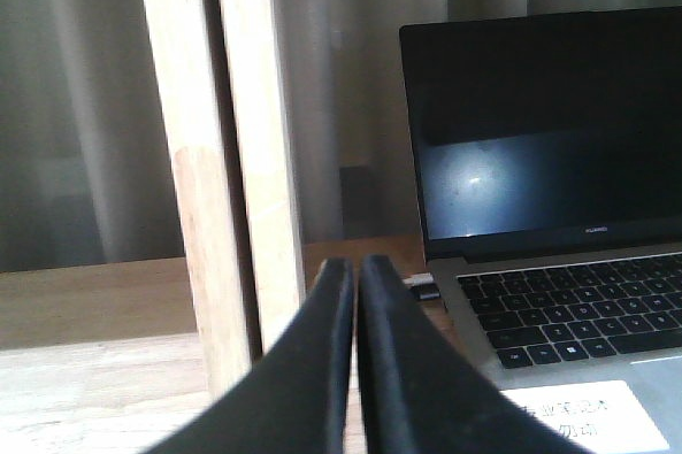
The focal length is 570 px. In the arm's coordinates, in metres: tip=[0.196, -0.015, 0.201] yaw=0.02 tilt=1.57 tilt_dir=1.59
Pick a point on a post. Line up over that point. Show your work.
Post: pixel (259, 133)
Where the gripper would land: below the picture
Gap right in the picture: about -0.035 m
Gap up in the picture: about 0.104 m
Picture right, in the arm's axes = (cos(yaw), sin(yaw)) = (cos(0.02), sin(0.02)) = (1.000, 0.020)
Picture up, in the arm's axes = (-sin(yaw), cos(yaw)) = (-0.020, 1.000)
Move = gap right * picture right + gap up * picture up = -0.035 * (1.000, 0.020) + 0.104 * (-0.020, 1.000) = (-0.037, 0.103) m
Target = tip + move = (0.196, -0.015) + (-0.037, 0.103) = (0.159, 0.088) m
Distance to move = sqrt((-0.037)^2 + 0.103^2) = 0.109 m
Lined up before the move (within 0.02 m)? 0.109 >= 0.02, so no
